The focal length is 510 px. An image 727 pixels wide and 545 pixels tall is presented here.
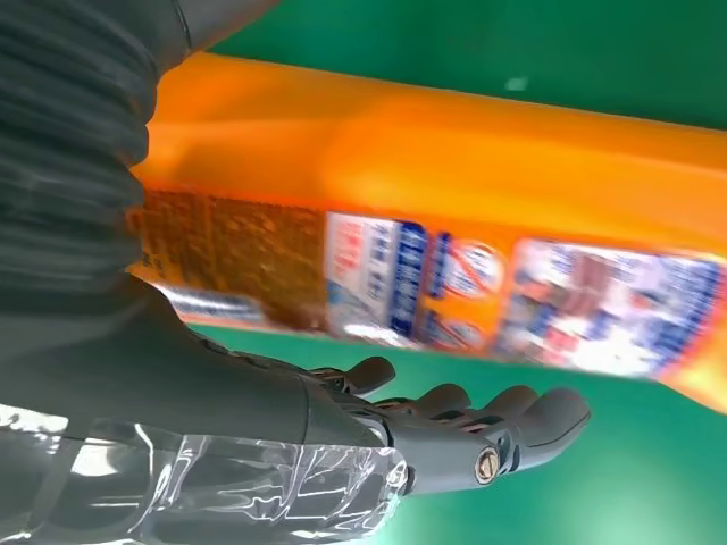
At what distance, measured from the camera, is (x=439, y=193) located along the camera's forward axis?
13.5 cm

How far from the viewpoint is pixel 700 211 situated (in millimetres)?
133

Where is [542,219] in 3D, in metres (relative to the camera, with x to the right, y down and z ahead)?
(0.048, -0.014, 0.134)

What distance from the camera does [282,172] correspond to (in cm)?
13.9

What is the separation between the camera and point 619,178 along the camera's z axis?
134 millimetres

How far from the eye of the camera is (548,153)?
0.135 meters

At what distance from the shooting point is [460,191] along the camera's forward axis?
5.31 inches

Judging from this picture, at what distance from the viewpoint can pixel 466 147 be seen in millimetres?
136

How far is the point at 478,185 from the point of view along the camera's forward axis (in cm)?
13.5

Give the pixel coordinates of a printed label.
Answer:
(525, 298)
